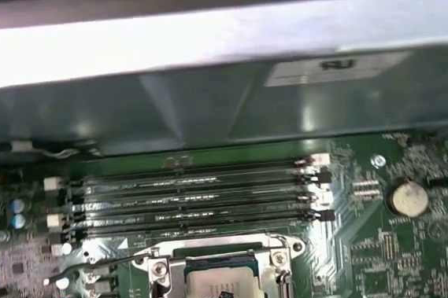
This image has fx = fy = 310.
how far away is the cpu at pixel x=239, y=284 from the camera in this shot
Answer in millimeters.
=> Around 179 millimeters
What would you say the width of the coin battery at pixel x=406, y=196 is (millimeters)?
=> Around 23 millimeters
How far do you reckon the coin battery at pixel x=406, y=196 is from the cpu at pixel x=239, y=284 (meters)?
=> Around 0.109 meters
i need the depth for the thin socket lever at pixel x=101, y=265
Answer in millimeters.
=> Around 183 millimeters
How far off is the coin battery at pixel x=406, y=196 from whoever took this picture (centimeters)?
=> Around 17.9 centimeters
